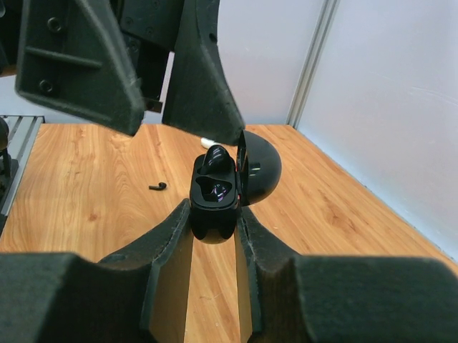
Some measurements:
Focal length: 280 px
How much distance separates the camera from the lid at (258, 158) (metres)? about 0.115 metres
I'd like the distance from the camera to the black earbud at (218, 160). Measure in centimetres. about 12.9 centimetres
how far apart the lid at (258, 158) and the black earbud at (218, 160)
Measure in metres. about 0.022 metres
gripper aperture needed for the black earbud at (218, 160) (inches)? about 0.5 inches
